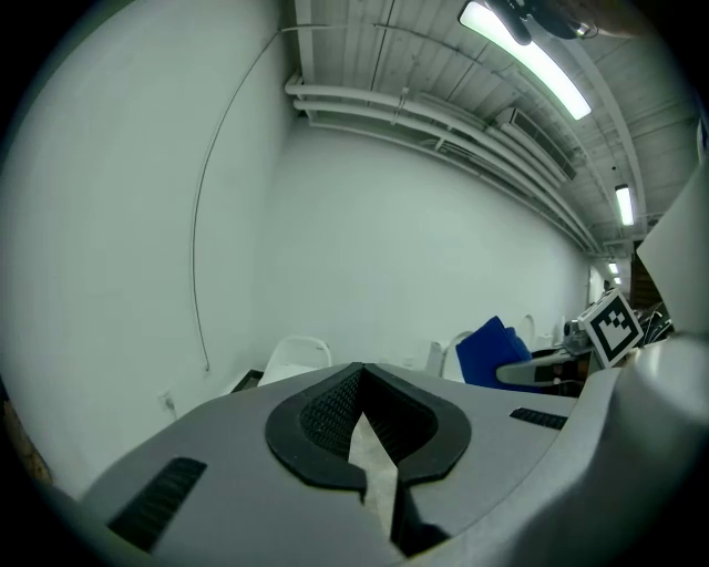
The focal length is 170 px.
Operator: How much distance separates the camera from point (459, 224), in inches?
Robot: The camera is 61.5 inches from point (459, 224).
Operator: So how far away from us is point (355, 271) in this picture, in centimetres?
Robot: About 146.9 centimetres.
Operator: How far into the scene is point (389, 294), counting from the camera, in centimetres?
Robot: I'd estimate 150.6 centimetres.
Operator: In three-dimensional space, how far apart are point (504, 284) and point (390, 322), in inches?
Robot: I'd say 59.8 inches.
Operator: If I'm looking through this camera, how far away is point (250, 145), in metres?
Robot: Maybe 0.841 metres.
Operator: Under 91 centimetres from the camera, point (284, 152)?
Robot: no
